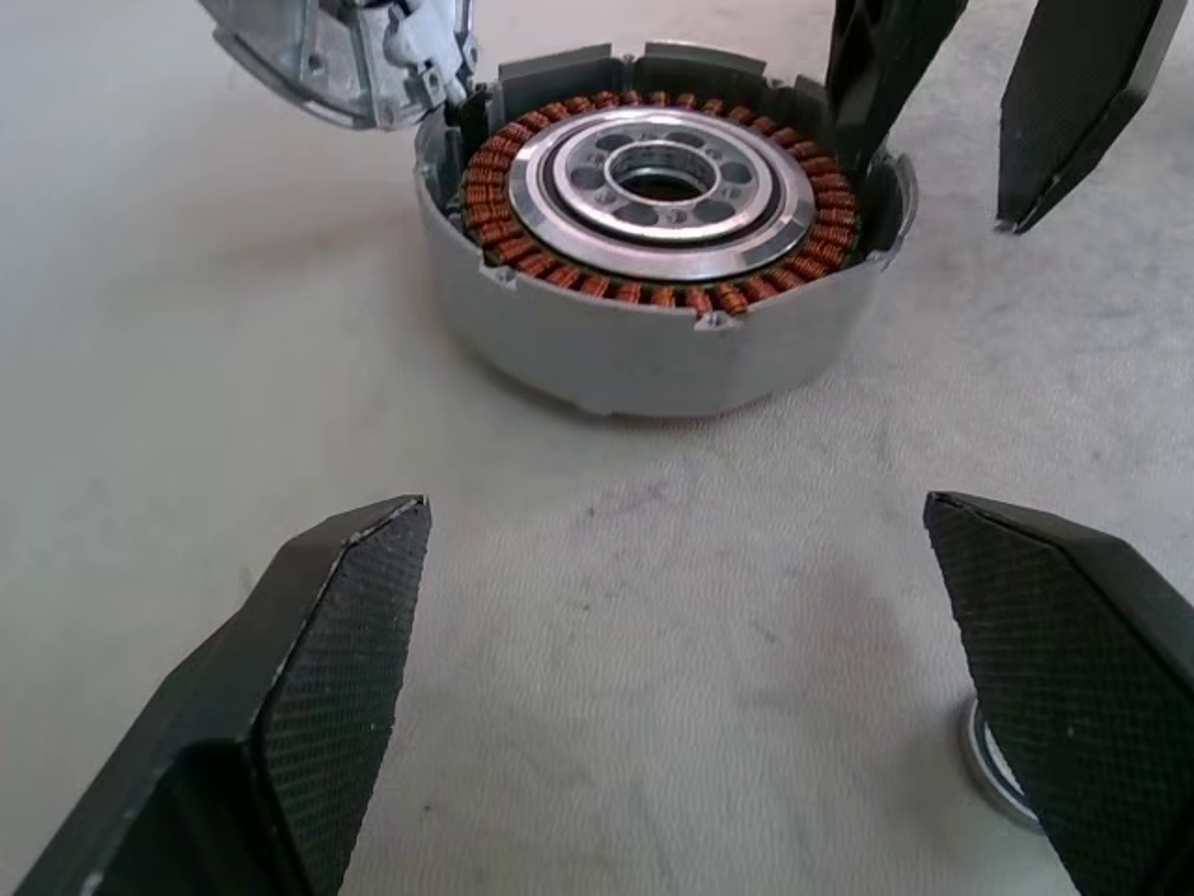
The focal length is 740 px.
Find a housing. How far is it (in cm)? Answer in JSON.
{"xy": [655, 243], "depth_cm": 13.2}
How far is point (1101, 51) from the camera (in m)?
0.13
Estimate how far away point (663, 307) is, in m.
0.11
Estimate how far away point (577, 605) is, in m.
0.11
